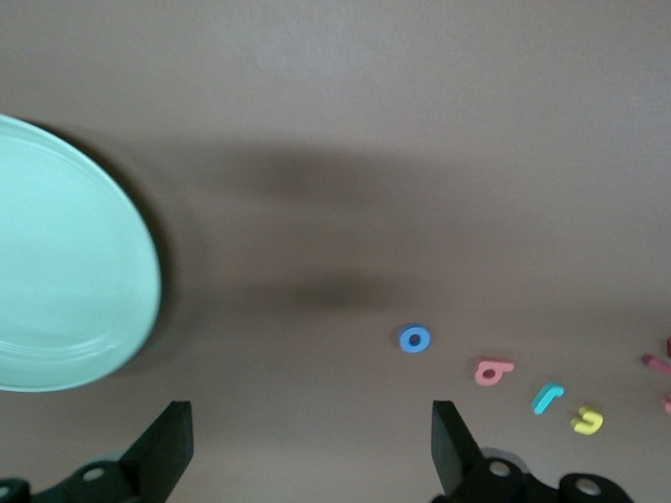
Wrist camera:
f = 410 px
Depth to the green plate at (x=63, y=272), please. 29.6 cm.
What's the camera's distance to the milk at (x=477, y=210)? No milk in this image.
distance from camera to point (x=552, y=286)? 33.6 cm.
